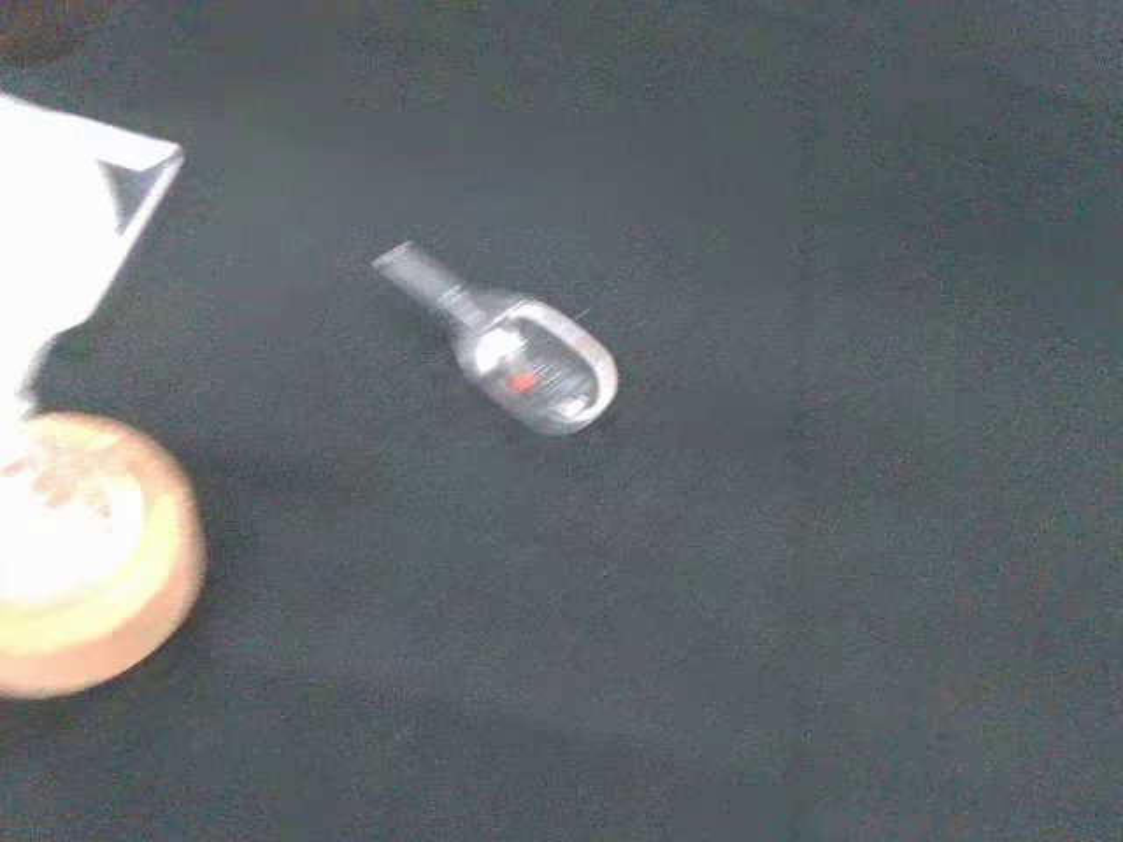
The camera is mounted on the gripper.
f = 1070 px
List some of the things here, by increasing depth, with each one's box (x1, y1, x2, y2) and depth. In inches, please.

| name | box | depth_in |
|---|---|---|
| round wooden bowl | [0, 414, 205, 698] | 11.6 |
| clear plastic scoop | [374, 242, 618, 435] | 15.6 |

